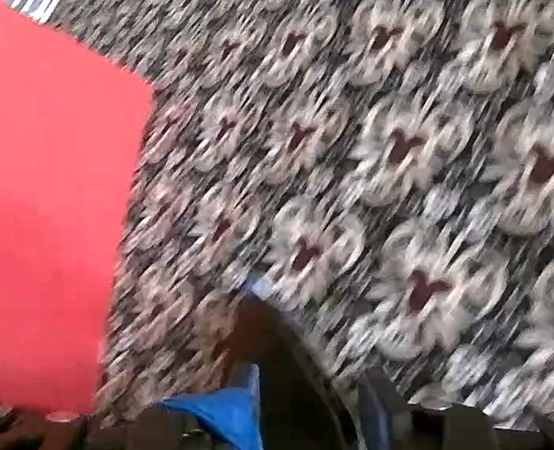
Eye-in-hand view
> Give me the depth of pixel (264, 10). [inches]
10.7
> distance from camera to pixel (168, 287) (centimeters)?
25.0
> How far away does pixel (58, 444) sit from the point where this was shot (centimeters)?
7.6
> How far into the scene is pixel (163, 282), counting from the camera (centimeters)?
25.4
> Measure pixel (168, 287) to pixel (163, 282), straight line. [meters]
0.005
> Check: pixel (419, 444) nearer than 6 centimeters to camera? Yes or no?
no
